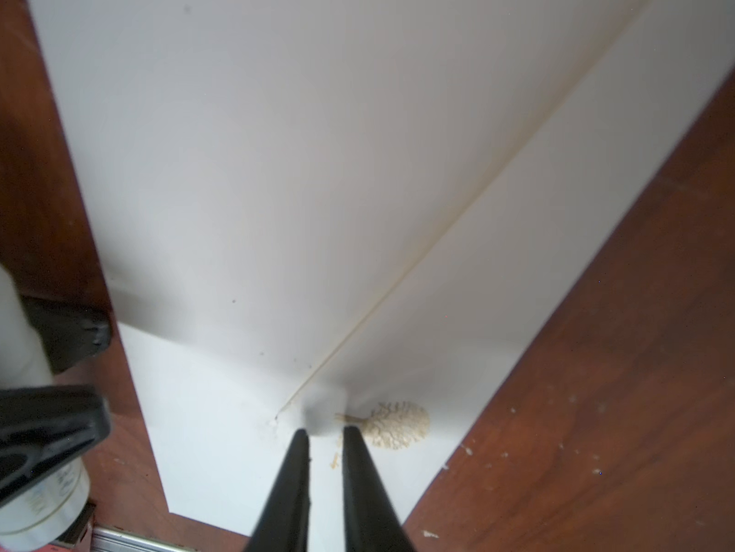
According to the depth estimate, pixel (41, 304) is 7 cm from the camera.
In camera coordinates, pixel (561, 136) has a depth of 6 cm.
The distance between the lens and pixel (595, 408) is 9 cm.
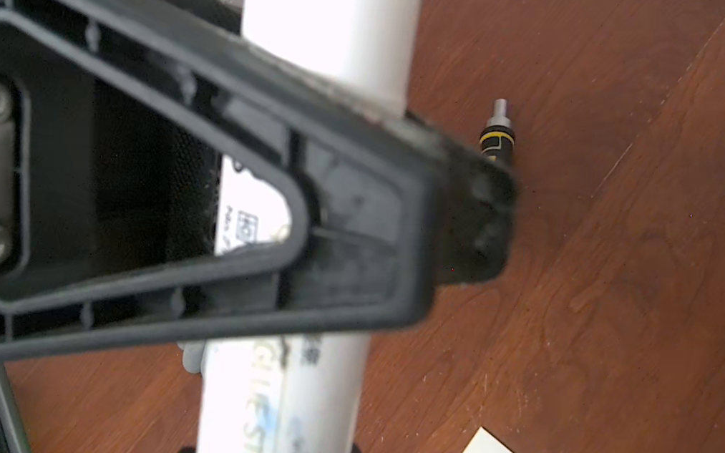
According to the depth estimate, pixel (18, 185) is 7 cm from the camera.
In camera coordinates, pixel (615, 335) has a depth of 33 cm.
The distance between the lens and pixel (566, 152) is 41 cm.
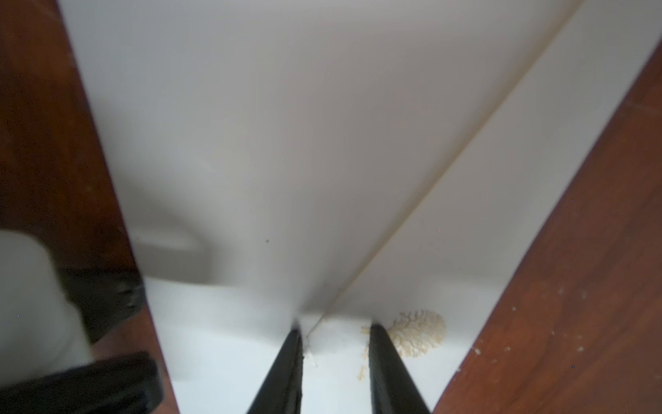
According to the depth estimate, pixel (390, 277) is 8 cm from the camera.
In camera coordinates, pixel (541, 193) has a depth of 7 cm.
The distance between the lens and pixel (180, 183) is 7 cm.
